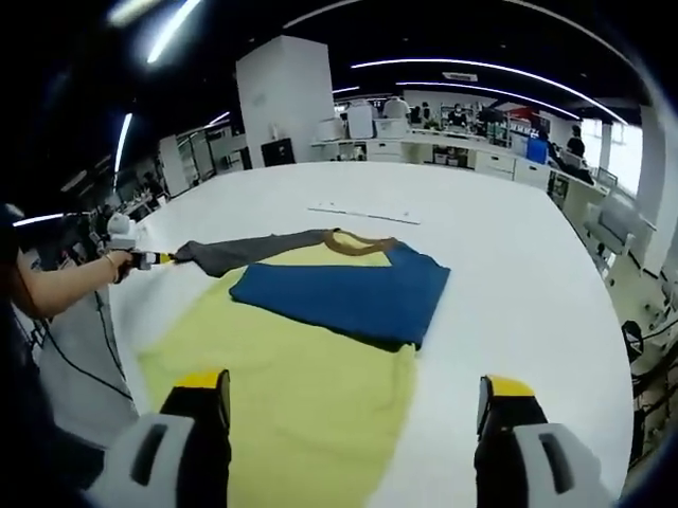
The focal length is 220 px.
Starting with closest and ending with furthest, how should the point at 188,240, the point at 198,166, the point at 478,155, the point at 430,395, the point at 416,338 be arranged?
the point at 430,395, the point at 416,338, the point at 188,240, the point at 478,155, the point at 198,166

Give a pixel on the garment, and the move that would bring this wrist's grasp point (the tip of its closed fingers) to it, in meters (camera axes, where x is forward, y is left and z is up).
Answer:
(318, 360), offset (0.097, 0.045, -0.038)

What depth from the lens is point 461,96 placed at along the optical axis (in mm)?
3991

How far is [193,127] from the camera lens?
4.070m

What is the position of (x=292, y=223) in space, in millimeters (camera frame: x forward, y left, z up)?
(509, 135, 115)

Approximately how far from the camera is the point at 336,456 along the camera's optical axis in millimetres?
142

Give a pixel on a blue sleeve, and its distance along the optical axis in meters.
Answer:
[350, 297], 0.289 meters

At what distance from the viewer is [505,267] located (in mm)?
309

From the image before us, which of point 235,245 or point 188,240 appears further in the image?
point 188,240

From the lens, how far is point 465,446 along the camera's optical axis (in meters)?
0.132

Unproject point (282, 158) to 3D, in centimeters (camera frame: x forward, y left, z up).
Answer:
(244.2, 84.6, 142.9)

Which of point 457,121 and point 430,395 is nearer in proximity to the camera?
point 430,395

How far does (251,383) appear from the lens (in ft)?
0.671

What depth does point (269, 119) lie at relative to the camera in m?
2.366

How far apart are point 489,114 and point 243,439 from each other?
6567 millimetres

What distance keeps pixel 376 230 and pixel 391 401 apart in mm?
331

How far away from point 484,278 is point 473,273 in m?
0.021

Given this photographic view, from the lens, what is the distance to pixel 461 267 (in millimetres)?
323

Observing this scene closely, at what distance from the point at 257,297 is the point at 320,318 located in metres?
0.108
